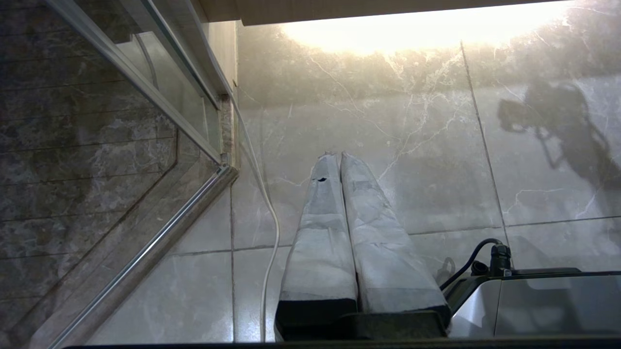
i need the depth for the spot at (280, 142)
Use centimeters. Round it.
72 centimeters
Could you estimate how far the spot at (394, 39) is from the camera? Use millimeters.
778 millimeters
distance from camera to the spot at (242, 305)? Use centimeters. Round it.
61 centimeters
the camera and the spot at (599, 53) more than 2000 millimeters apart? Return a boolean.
False
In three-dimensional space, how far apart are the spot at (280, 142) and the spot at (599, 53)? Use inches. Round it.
32 inches
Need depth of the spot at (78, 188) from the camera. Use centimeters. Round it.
65 centimeters
